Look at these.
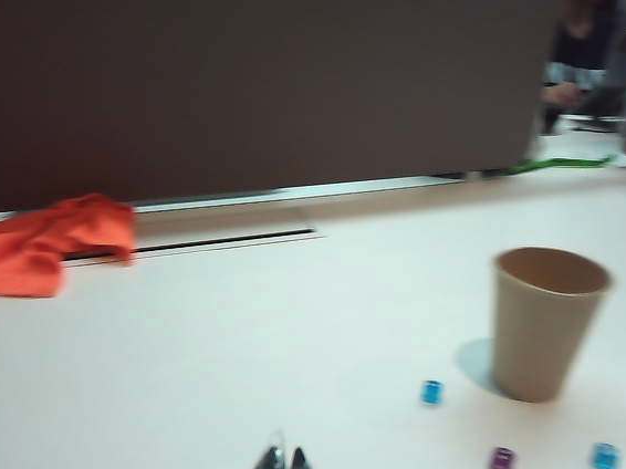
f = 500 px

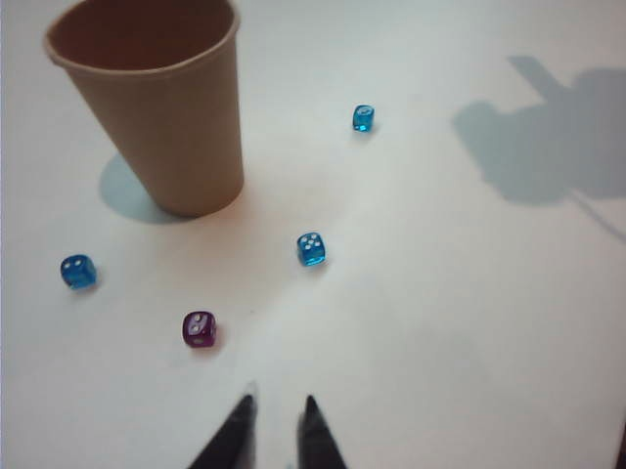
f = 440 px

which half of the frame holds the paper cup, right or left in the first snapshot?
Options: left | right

right

